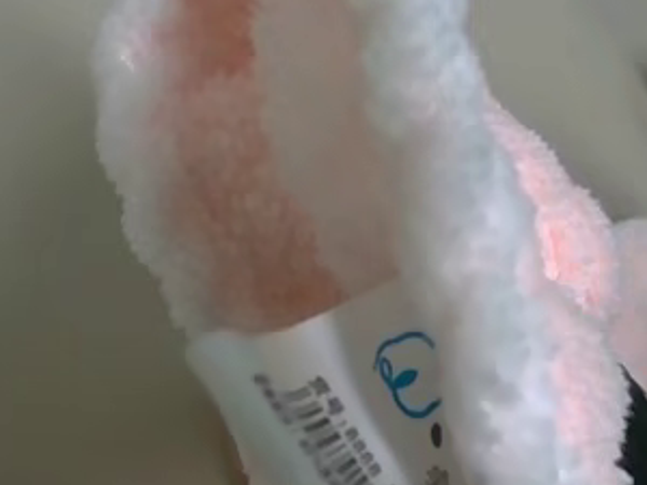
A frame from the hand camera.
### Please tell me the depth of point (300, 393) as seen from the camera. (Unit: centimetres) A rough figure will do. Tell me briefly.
Looks like 6 cm.

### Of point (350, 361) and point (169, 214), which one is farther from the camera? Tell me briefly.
Point (169, 214) lies farther out.

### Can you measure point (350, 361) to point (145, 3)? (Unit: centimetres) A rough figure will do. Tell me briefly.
Around 6 cm.

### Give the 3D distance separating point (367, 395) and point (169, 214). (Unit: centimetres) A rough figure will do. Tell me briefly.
roughly 4 cm

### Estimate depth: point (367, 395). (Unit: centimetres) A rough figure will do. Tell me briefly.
6 cm, roughly.

